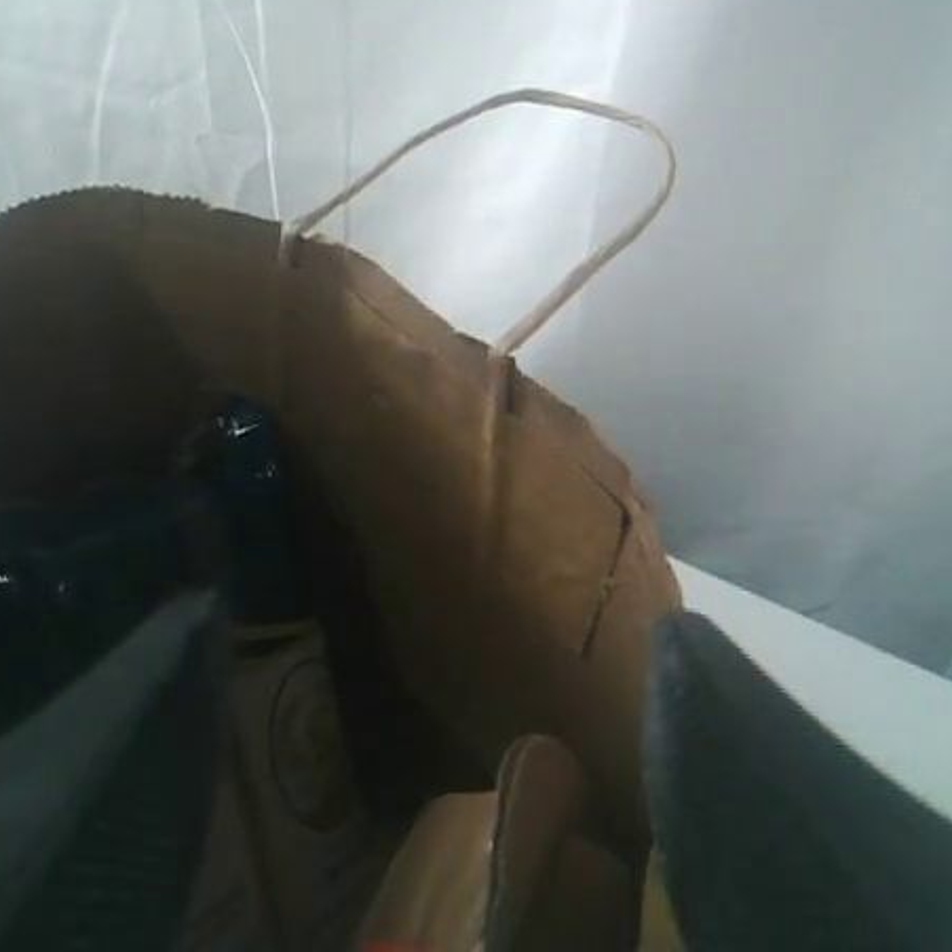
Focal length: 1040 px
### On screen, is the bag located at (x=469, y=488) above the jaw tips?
Yes.

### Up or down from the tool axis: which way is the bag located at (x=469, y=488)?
Go down.

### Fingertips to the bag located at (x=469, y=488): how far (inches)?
Distance is 4.7 in.

